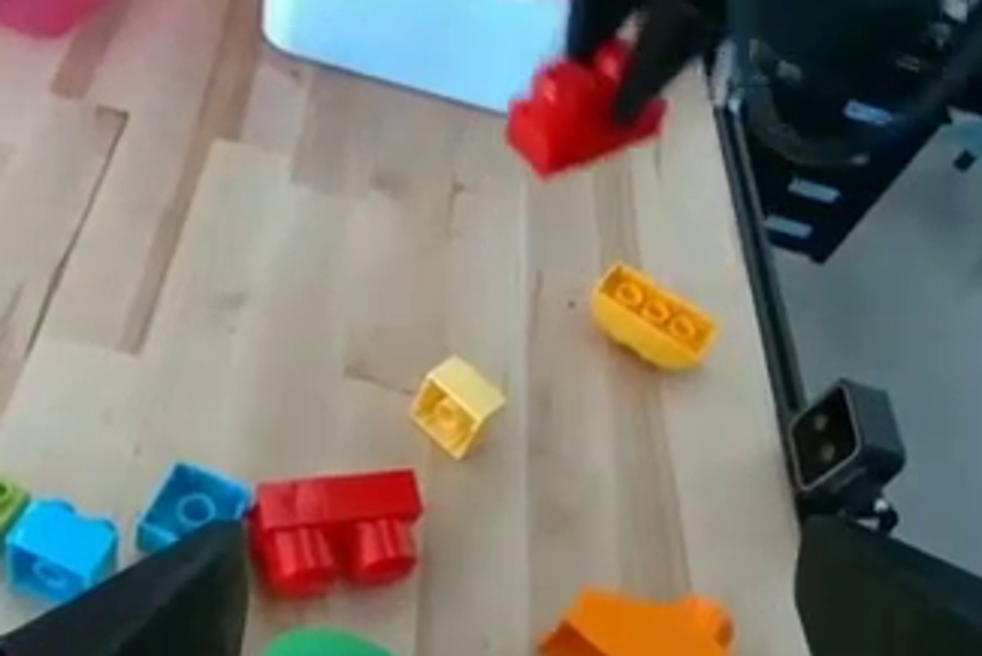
Prompt: How far left/right must the TCP travel to sit in line with the blue single-stud brick located at [61, 545] (cm)?
Response: left 14.0 centimetres

Prompt: What is the depth gap between the gripper fingertips and the blue single-stud brick located at [61, 545], along the approach direction only (cm)?
Response: approximately 19.4 centimetres

